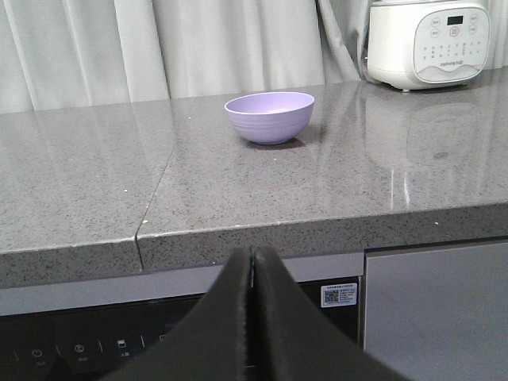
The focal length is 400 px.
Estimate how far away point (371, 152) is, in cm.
52.6
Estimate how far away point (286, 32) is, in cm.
92.8
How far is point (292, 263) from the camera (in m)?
0.413
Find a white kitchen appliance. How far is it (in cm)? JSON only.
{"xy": [427, 44], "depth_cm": 73.1}
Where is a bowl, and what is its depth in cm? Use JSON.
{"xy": [265, 118], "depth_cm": 52.9}
